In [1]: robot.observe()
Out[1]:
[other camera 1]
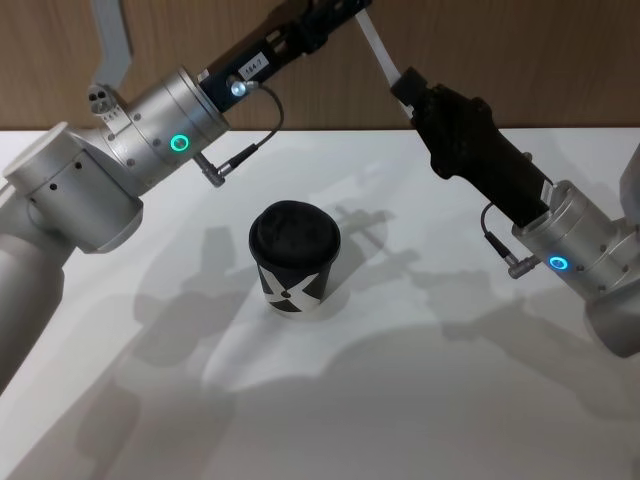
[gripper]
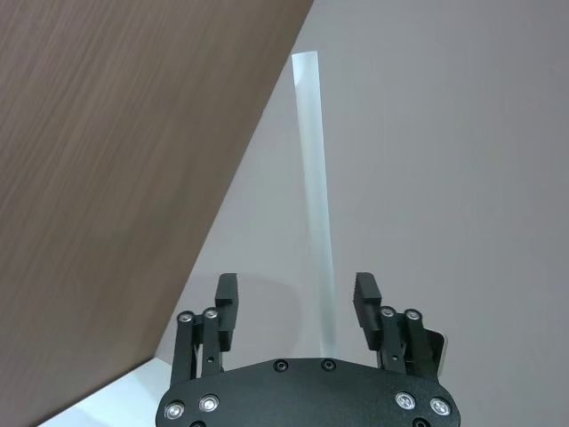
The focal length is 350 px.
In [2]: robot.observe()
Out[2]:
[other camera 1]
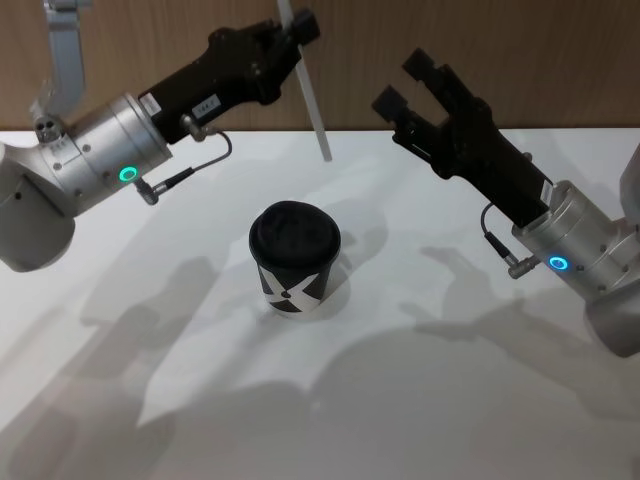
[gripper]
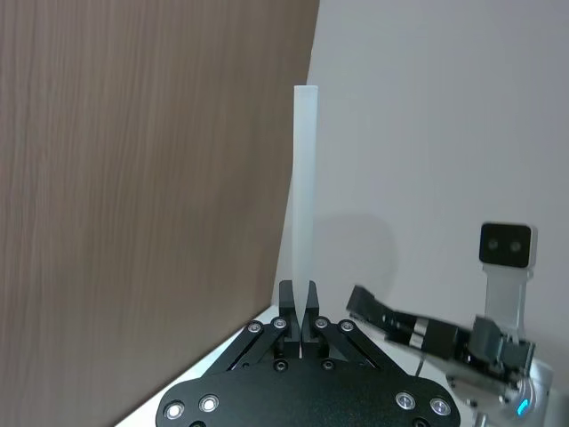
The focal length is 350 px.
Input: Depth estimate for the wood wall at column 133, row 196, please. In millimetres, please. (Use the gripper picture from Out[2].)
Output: roughly 381mm
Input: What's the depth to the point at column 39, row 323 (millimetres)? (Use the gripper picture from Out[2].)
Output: roughly 310mm
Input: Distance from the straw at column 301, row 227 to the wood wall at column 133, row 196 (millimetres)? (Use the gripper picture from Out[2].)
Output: roughly 292mm
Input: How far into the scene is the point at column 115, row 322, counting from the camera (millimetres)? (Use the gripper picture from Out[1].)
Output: roughly 535mm
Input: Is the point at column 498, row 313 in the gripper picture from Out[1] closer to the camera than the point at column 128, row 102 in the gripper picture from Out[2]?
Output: no
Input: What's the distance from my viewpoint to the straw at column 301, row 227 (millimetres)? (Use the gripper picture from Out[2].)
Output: roughly 147mm
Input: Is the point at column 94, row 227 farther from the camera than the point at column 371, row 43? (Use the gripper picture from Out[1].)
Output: no
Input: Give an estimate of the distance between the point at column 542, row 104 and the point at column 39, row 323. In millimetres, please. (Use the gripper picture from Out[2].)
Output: roughly 754mm
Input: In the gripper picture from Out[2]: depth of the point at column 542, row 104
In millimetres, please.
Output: roughly 574mm
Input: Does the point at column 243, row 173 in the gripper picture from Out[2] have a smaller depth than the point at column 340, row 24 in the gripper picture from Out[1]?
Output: yes
